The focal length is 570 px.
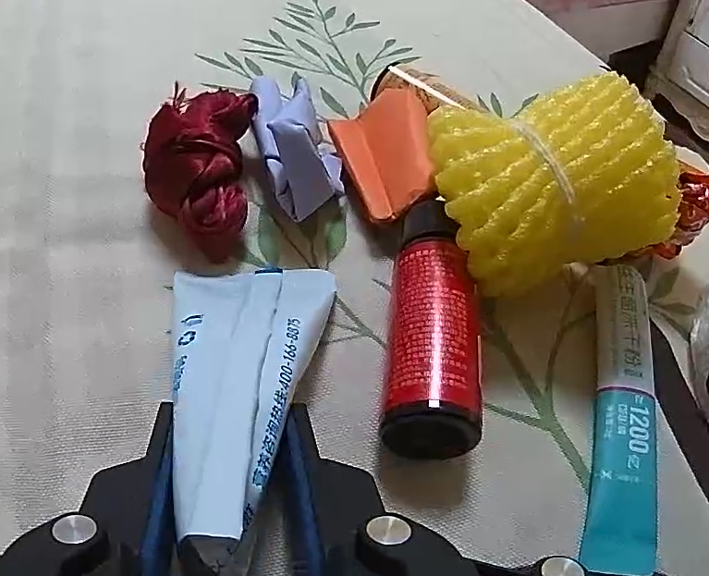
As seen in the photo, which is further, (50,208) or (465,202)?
(50,208)

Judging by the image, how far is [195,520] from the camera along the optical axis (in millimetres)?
86

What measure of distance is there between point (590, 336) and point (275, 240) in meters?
0.10

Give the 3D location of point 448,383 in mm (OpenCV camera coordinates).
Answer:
(20, 20, 119)

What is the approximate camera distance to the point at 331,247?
6.66 inches

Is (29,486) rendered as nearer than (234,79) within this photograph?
Yes

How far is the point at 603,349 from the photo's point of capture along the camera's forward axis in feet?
0.51

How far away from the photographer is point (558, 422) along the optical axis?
0.14 meters

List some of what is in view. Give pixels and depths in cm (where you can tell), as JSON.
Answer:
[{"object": "red bottle", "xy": [433, 352], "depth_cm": 12.4}, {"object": "lilac rag", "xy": [299, 149], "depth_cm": 15.0}, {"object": "orange paper", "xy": [382, 158], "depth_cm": 18.2}, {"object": "yellow foam net", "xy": [557, 186]}]

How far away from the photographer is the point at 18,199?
0.16 meters

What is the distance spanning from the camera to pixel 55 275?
144 mm

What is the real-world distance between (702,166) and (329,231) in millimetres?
230

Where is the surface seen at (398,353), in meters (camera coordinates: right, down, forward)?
(0.010, 0.015, 0.128)

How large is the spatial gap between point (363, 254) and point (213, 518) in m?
0.10

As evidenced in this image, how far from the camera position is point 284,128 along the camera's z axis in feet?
0.48

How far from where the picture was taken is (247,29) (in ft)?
0.85

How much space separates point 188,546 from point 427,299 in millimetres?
78

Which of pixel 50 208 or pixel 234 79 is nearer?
pixel 50 208
